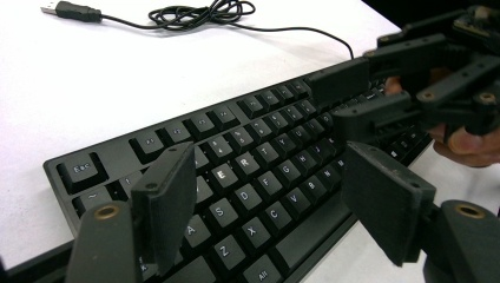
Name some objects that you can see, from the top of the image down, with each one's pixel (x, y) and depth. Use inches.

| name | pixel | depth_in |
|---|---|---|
| black USB cable | [221, 12] | 11.8 |
| black keyboard | [269, 163] | 6.9 |

